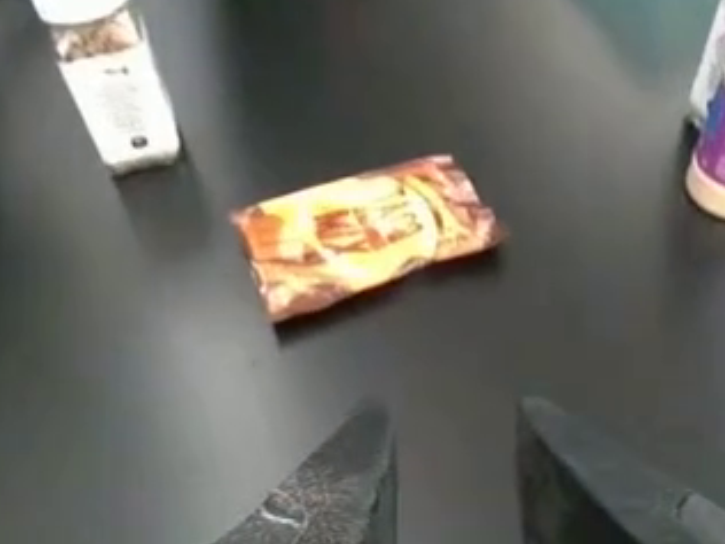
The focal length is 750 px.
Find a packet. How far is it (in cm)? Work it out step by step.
Position in the image: (340, 235)
Edge pixels: (252, 269), (472, 190)
Apparent size = √((472 - 252)² + (269 - 190)²) = 234 px
Real size ≈ 11.9 cm
Distance = focal length × real size / apparent size = 750 × 11.9 / 234 = 38.1 cm
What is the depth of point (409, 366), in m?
0.34
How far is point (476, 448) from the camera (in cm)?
31.0
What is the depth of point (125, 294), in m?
0.37
